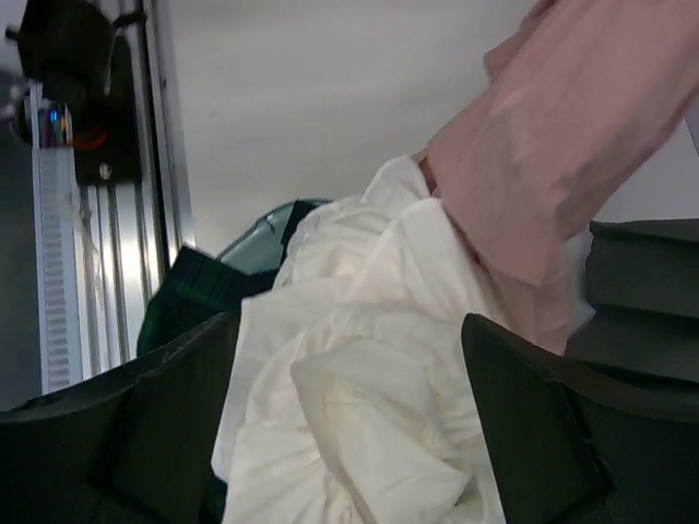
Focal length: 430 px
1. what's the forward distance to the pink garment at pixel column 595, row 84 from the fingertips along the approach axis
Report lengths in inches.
3.4 in
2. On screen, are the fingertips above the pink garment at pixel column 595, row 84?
no
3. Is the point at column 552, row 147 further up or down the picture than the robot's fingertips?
up
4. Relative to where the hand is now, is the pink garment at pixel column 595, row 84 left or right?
right
